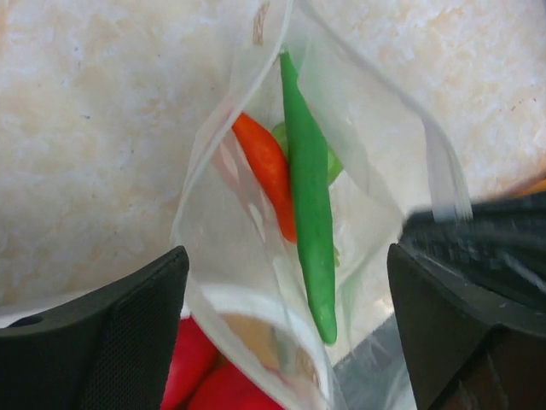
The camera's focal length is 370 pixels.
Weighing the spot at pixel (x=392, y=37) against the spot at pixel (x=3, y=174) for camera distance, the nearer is the spot at pixel (x=3, y=174).
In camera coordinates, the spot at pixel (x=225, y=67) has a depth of 35.2 cm.
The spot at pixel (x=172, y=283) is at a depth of 12.8 cm.
